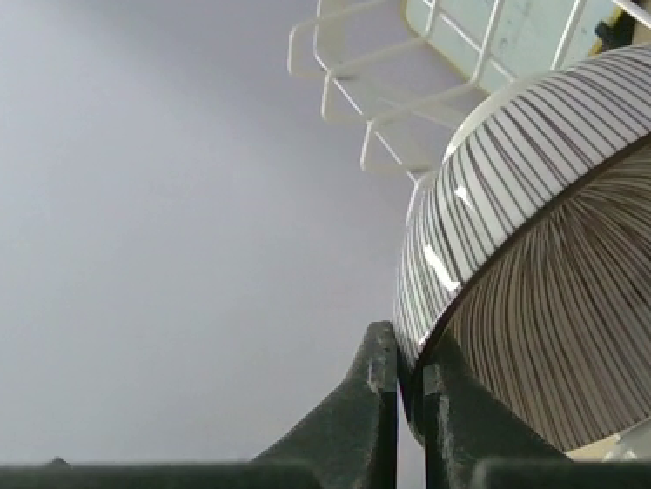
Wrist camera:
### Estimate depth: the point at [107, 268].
approx. 879 millimeters

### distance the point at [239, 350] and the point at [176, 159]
approx. 244 millimeters

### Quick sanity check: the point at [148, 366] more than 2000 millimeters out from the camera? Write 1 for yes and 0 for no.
0

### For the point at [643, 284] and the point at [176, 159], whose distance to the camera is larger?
the point at [176, 159]

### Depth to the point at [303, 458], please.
approx. 78 millimeters

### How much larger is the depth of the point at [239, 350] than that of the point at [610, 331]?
approx. 695 millimeters

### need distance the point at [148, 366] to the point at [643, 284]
approx. 797 millimeters

